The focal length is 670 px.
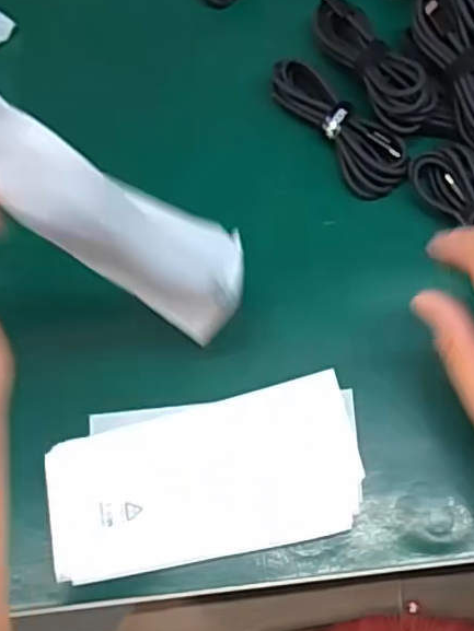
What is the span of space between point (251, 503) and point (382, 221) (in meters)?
0.228

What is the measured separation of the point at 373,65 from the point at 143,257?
227 mm

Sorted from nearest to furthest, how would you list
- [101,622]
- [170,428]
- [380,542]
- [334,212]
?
1. [380,542]
2. [170,428]
3. [334,212]
4. [101,622]

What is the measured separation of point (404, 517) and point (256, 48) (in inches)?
13.56

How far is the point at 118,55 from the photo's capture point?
0.520 metres

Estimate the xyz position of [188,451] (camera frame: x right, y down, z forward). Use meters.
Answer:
(-0.028, 0.082, 0.400)

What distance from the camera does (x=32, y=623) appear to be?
584 millimetres

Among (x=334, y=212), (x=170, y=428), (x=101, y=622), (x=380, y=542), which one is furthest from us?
(x=101, y=622)

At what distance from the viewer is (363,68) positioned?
0.440 metres

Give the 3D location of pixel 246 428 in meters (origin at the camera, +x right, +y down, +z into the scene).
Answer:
(0.006, 0.069, 0.400)

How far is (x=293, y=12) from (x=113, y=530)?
0.381 m

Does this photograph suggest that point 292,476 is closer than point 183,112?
Yes

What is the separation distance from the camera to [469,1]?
421mm

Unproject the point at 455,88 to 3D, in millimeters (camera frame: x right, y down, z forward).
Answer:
(136, -138, 417)

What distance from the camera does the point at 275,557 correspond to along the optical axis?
36.7 cm

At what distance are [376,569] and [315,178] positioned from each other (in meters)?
0.280

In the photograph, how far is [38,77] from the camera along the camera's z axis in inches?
20.62

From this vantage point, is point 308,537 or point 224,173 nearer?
point 308,537

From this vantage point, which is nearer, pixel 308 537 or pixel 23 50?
pixel 308 537

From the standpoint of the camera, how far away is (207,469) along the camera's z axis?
39.3cm

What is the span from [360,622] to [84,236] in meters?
0.258

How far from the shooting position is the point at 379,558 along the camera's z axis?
359 mm

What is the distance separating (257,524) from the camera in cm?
37.3
